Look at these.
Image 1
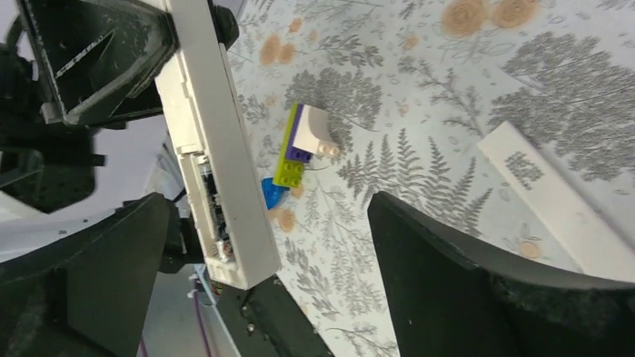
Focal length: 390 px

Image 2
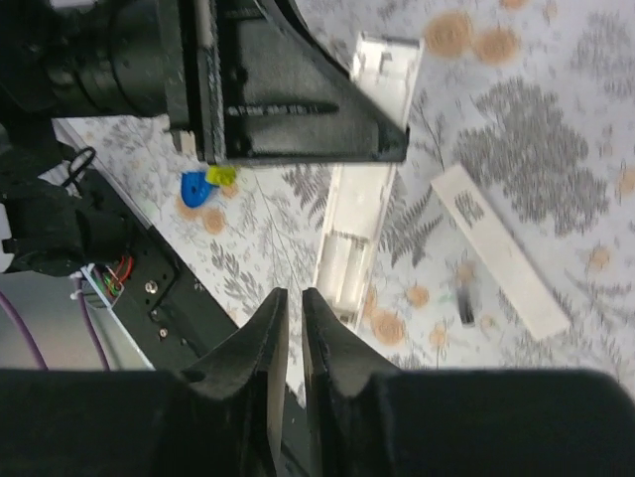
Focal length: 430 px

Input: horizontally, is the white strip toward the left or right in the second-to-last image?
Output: right
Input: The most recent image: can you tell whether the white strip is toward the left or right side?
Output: right
